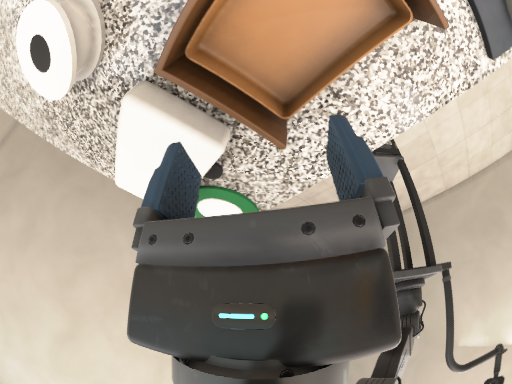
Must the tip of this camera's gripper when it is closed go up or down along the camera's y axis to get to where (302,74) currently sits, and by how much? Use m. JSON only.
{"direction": "up", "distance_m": 0.096}

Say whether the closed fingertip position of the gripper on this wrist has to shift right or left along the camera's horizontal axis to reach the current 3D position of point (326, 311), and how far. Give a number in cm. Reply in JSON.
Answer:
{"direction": "right", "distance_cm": 1.9}

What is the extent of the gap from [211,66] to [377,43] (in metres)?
0.157

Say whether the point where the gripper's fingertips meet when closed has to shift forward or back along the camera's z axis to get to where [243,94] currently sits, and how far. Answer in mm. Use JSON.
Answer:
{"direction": "forward", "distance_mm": 75}

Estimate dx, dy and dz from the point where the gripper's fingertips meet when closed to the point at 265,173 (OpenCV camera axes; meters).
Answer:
(0.016, -0.003, 0.208)

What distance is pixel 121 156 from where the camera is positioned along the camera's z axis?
25.7 cm

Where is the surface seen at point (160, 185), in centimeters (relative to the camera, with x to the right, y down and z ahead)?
(-5.2, -0.4, 10.0)

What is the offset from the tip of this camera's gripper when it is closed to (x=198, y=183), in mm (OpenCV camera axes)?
(-43, 23, 13)

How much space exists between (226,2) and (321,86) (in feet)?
0.411

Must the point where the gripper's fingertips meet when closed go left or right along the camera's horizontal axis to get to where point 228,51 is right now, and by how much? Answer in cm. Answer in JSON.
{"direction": "left", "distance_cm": 2.9}

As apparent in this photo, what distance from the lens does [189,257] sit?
6.5 cm

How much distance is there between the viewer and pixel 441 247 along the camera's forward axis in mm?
1160

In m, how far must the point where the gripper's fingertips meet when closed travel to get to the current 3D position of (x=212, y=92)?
0.091

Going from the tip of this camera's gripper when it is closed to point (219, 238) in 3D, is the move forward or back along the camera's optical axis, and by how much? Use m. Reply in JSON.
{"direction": "back", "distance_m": 0.061}

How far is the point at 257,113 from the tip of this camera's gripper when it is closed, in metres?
0.092

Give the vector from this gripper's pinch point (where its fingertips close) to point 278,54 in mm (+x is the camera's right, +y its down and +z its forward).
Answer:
(22, -111, 39)

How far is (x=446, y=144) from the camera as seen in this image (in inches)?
36.86

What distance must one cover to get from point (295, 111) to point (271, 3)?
11.6 cm

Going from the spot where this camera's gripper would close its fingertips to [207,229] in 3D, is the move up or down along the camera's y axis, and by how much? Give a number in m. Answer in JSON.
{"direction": "down", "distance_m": 0.043}

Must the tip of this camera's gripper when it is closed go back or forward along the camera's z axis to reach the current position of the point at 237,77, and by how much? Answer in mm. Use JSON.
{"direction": "forward", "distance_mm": 53}
